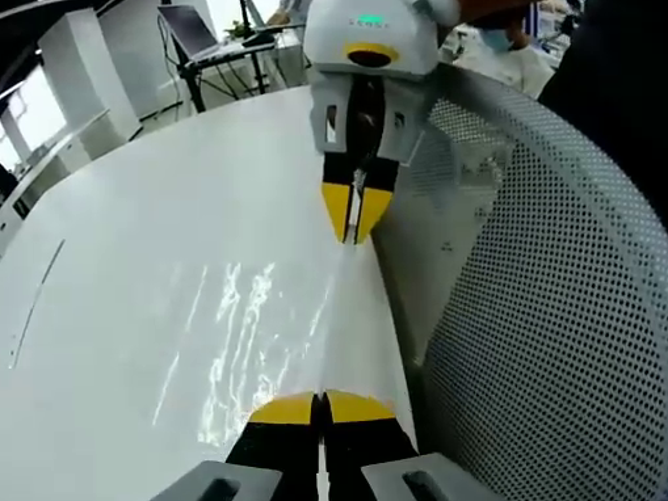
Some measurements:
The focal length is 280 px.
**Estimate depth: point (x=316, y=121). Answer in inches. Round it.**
around 7 inches

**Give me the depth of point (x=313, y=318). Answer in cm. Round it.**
around 22 centimetres

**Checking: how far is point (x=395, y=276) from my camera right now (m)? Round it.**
around 0.27 metres

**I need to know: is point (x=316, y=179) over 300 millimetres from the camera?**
yep

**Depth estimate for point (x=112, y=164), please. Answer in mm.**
around 582 millimetres

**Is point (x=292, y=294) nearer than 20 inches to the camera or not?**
yep

